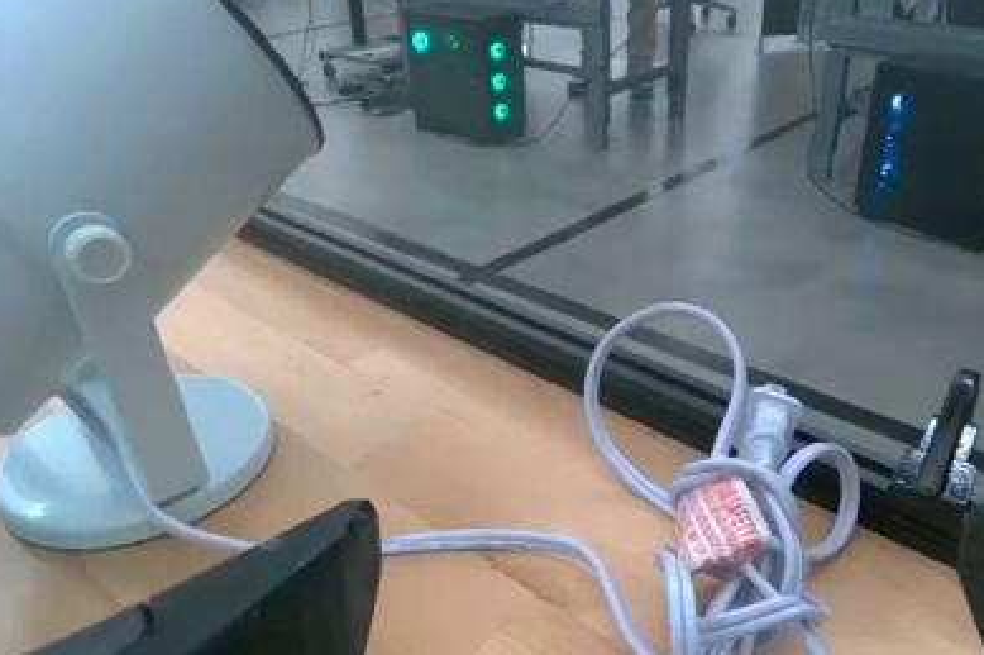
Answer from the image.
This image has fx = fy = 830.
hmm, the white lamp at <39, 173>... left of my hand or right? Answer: Left
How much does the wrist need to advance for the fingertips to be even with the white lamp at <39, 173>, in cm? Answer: 15.1cm
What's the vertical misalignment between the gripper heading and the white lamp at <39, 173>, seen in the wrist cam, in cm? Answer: 4.3cm up
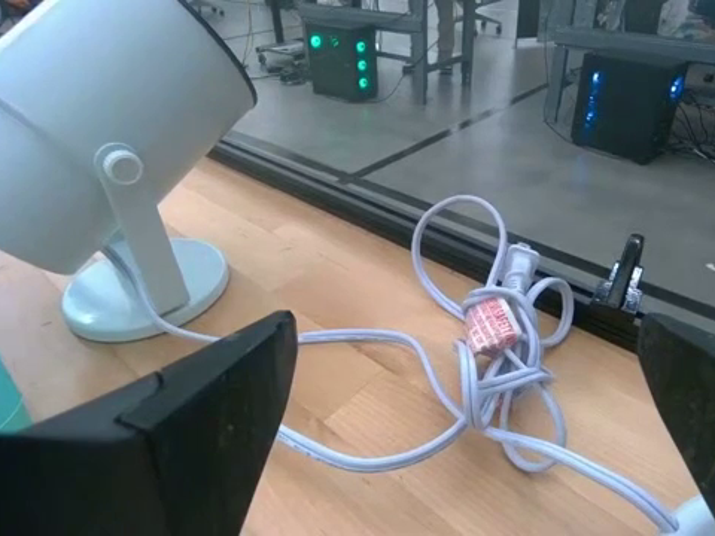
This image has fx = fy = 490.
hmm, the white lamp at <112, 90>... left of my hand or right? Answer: Left
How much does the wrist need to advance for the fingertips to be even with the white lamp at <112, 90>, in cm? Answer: 15.8cm
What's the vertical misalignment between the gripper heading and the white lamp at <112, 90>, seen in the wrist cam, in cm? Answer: 5.6cm up
